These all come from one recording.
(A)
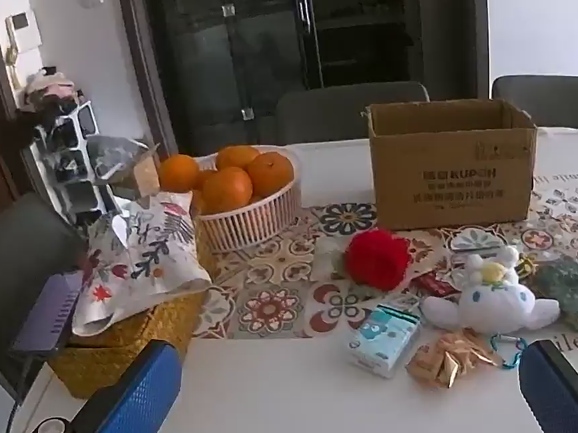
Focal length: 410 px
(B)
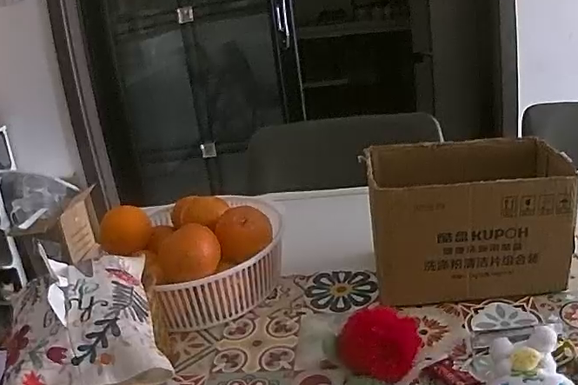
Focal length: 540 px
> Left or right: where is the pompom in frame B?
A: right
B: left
A: right
